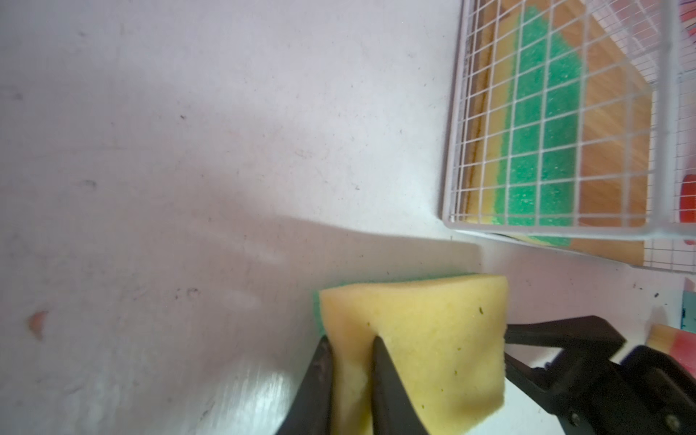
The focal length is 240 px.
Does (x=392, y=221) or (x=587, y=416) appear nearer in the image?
(x=392, y=221)

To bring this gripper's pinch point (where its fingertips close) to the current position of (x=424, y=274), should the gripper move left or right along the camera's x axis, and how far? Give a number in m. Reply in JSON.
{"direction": "right", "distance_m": 0.043}

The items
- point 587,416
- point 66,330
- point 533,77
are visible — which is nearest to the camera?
point 66,330

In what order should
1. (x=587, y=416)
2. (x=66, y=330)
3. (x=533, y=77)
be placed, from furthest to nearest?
(x=587, y=416)
(x=533, y=77)
(x=66, y=330)

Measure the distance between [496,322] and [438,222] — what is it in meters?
0.061

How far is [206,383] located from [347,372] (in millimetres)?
56

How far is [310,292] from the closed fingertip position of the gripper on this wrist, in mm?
28

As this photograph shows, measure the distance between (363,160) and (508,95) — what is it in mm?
79

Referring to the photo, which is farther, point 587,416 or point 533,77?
point 587,416

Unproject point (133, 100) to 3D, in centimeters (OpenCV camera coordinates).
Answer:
(-7.2, -3.6, 8.1)

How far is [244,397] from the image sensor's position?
0.097 meters

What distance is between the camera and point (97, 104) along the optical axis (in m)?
0.077

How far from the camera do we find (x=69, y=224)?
0.075 meters

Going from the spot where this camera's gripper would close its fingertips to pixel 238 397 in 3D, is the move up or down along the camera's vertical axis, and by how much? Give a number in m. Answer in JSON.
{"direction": "down", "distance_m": 0.018}

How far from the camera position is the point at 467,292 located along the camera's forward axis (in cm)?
12.3

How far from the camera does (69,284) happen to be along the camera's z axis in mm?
75

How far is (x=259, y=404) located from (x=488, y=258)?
0.153m

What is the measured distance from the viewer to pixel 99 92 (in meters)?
0.077

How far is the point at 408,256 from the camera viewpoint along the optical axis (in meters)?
0.133

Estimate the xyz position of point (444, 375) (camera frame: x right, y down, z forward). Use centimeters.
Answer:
(4.4, 7.0, 11.3)

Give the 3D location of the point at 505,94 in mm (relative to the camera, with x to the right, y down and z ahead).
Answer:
(80, -57, 124)

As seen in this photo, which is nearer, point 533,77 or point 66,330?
point 66,330

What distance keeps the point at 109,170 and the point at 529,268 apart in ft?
0.808

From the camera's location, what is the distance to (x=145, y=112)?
0.083 m

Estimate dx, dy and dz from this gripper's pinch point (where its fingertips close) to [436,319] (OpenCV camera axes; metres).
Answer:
(0.040, -0.005, 0.016)

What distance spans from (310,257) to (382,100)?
8.2 cm

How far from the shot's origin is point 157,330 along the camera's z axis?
0.278 feet
